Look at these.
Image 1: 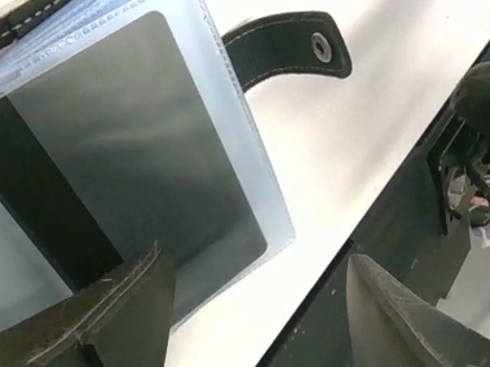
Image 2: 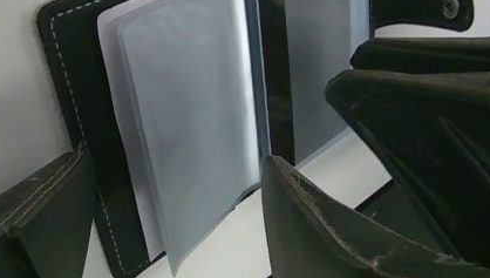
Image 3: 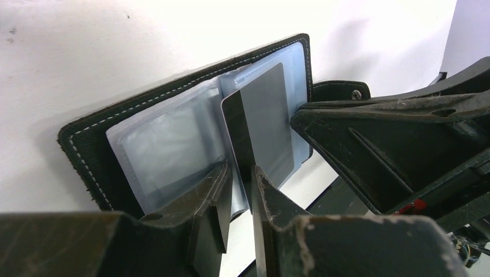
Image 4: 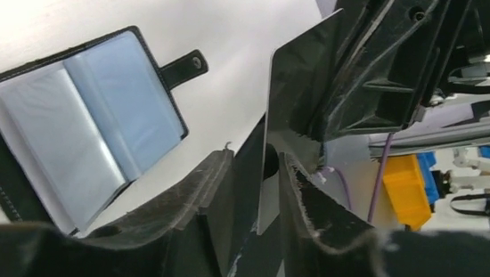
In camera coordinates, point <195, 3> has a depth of 397 millimetres.
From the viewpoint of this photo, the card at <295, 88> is 170 millimetres away.
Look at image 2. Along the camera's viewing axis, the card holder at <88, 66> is 143 millimetres out.
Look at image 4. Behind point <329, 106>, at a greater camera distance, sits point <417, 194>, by 700 millimetres.
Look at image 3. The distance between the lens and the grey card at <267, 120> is 156 millimetres.
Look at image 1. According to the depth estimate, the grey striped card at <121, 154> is 148 millimetres from the camera.
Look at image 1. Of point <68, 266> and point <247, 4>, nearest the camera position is point <68, 266>.
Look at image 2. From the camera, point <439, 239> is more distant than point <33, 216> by 79 millimetres.
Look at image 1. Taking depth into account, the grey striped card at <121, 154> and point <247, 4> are 81 millimetres apart.
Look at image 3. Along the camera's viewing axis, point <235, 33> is 134 millimetres out.
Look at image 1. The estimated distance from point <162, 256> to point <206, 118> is 45 millimetres.
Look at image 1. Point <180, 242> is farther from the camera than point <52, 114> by 34 millimetres.
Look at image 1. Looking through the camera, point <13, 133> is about 130 millimetres away.
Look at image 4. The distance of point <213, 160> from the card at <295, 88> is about 60 millimetres.
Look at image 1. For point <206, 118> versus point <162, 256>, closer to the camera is point <162, 256>.
